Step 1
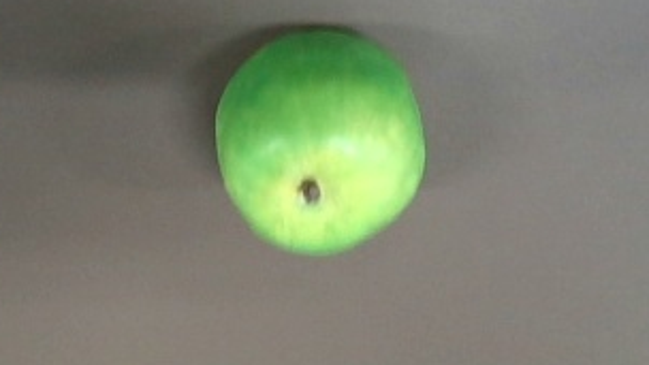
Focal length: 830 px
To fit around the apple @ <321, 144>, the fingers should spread 7.8cm.
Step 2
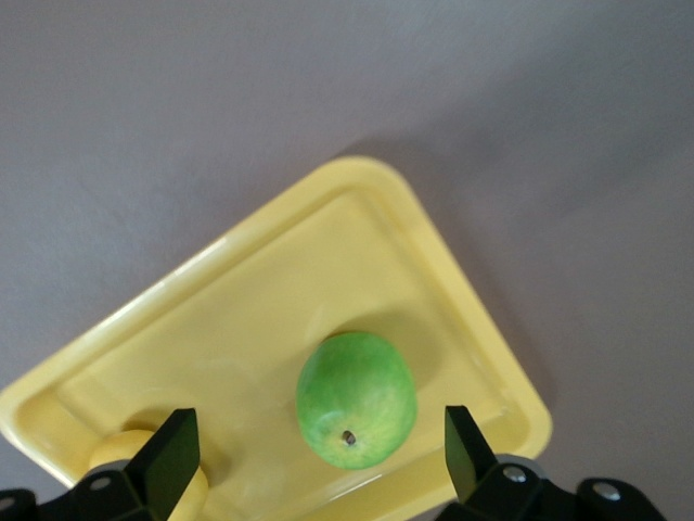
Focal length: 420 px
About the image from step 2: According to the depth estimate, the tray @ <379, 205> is 25.3cm from the camera.
